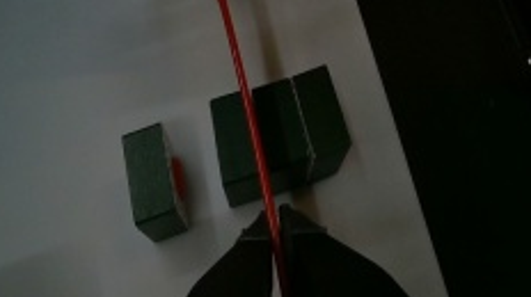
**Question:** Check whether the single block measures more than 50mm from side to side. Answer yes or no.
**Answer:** no

